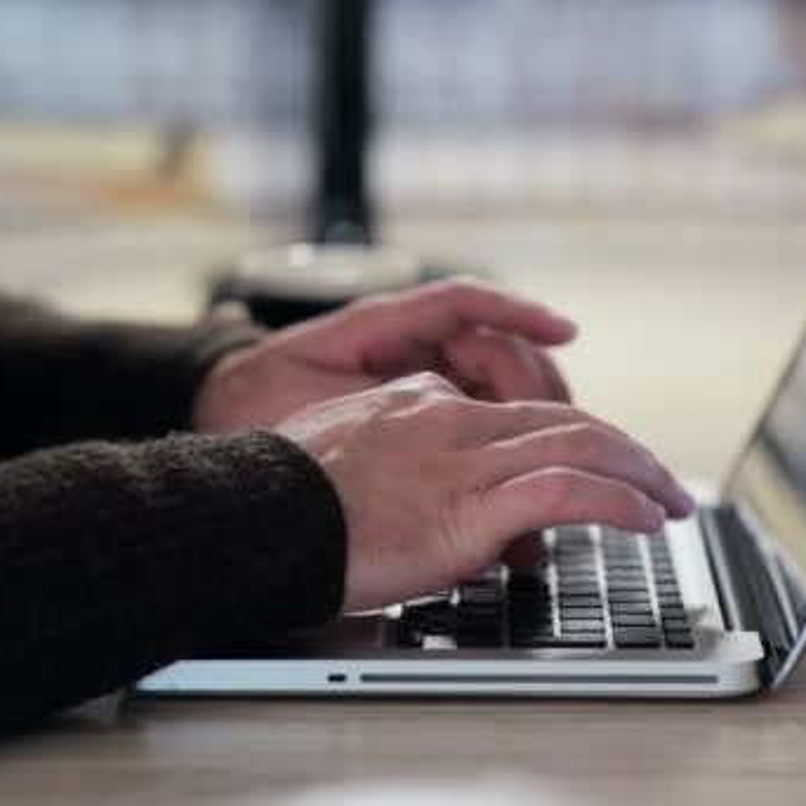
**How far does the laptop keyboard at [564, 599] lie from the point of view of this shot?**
roughly 116.0 cm

